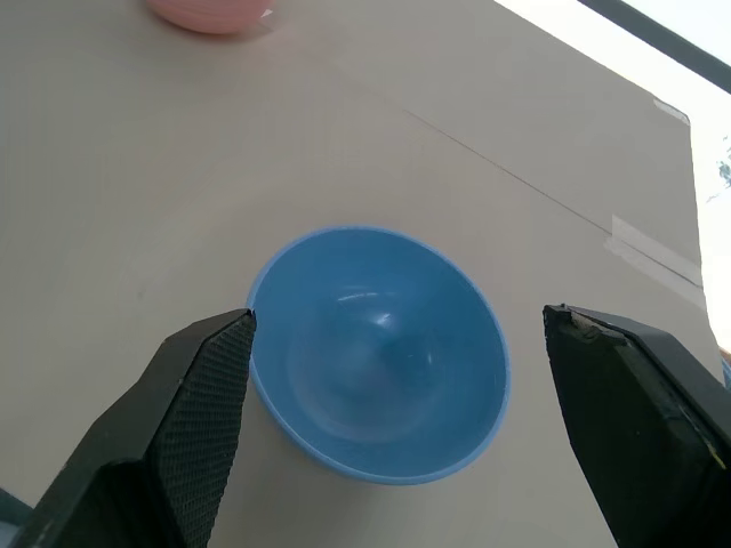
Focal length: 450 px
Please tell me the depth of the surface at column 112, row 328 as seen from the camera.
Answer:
Approximately 0.22 metres
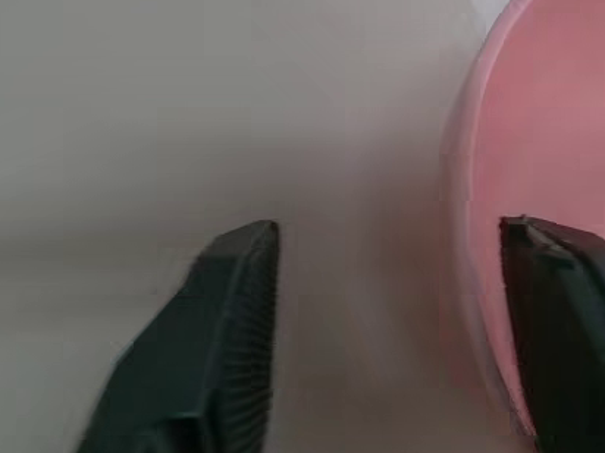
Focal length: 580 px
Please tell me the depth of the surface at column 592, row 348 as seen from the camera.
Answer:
Approximately 0.07 metres
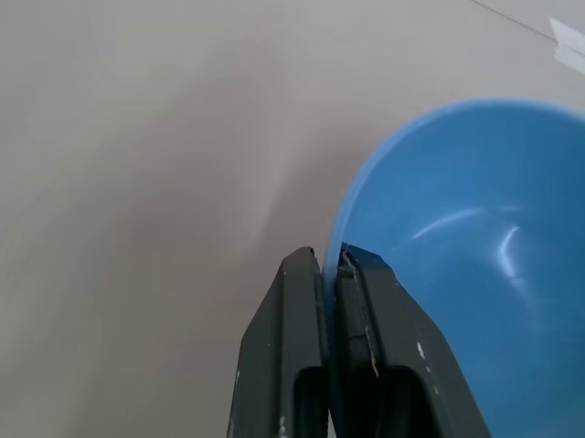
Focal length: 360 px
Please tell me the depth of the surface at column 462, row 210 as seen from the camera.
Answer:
Approximately 0.13 metres
